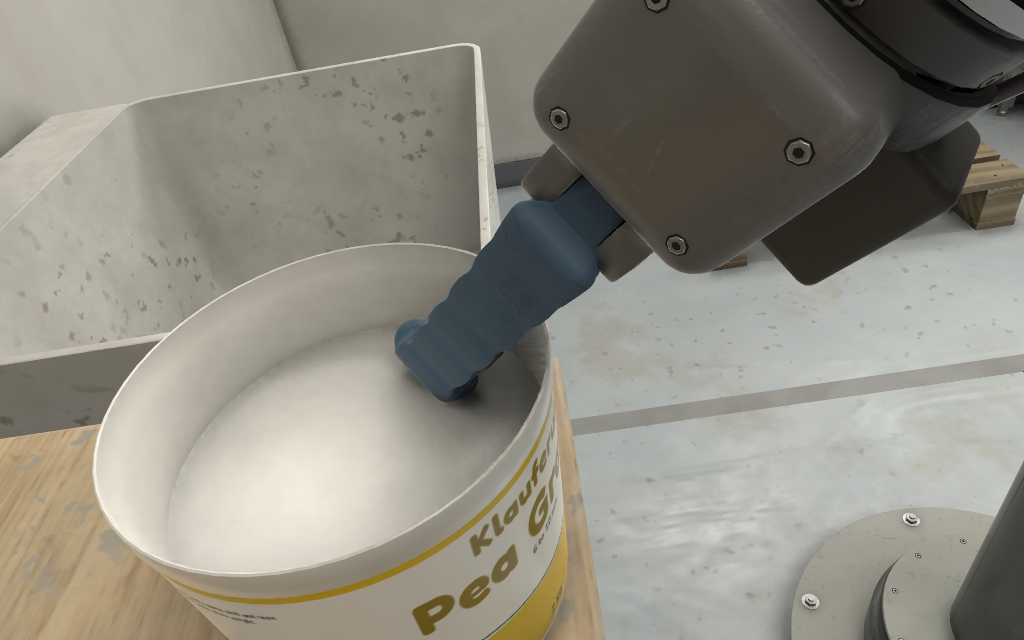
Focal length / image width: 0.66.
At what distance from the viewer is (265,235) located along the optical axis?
3.445 ft

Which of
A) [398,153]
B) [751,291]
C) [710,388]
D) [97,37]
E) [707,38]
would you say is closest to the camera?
[707,38]

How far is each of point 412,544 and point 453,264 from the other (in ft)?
0.374

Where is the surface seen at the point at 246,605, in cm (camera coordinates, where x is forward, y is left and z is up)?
(16.1, 6.2, -6.7)

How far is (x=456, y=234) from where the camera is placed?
1.064 meters

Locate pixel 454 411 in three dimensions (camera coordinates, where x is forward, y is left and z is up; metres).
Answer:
(0.230, 0.019, -0.031)

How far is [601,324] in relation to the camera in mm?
1747

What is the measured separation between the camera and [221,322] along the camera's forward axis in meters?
0.240

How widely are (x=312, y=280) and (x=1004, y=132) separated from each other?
8.485ft

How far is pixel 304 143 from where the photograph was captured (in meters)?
0.969

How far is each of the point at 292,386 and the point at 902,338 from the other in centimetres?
161.9

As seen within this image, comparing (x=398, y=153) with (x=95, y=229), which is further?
(x=398, y=153)

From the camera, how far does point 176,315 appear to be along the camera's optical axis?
936mm

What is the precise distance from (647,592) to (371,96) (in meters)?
0.920

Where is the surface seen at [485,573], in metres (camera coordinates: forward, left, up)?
(0.182, 0.007, -0.067)

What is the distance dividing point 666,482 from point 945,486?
0.499 m

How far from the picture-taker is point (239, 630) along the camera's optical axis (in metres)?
0.176

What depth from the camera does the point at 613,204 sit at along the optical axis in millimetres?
124

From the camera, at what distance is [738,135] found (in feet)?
0.334

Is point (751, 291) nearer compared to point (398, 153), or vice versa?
point (398, 153)

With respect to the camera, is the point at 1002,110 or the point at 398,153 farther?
the point at 1002,110

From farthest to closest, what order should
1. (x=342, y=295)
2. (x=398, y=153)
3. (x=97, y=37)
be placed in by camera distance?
(x=97, y=37)
(x=398, y=153)
(x=342, y=295)

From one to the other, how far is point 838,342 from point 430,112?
1.117 metres
